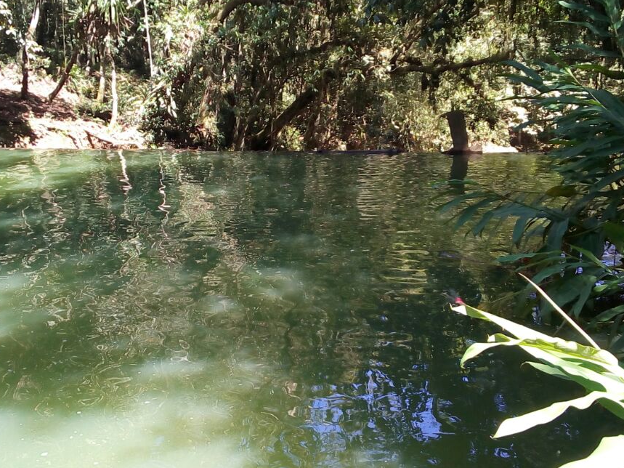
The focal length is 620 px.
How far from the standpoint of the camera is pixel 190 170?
40.1 ft

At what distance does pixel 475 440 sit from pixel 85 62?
26516 millimetres

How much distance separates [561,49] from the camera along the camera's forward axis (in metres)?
4.38

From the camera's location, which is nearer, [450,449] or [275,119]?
[450,449]

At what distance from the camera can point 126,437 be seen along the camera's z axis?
2.83 meters

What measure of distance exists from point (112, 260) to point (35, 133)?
16272 mm

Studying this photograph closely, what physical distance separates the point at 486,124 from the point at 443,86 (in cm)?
243

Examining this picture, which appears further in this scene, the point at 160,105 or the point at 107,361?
the point at 160,105

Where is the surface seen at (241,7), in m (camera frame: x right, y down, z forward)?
(-2.10, -6.71, 18.17)

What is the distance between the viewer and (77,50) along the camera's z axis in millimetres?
21351

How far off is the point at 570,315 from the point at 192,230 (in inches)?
167

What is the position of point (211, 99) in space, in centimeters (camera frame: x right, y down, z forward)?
(-312, -419, 1903)

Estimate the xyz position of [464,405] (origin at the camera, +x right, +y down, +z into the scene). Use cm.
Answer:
(76, 86, 311)

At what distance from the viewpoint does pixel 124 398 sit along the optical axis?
3.17 meters

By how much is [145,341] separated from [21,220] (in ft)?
14.0

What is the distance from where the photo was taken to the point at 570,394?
3130 mm

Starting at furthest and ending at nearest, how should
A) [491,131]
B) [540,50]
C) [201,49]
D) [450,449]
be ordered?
[491,131] > [201,49] > [540,50] > [450,449]

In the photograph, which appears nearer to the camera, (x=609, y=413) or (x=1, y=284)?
(x=609, y=413)

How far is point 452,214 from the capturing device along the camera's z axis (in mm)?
8012

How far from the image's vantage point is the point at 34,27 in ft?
66.8

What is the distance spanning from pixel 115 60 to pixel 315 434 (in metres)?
27.8

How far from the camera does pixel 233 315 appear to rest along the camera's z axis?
14.1 feet

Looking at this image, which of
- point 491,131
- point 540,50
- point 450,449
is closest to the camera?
point 450,449
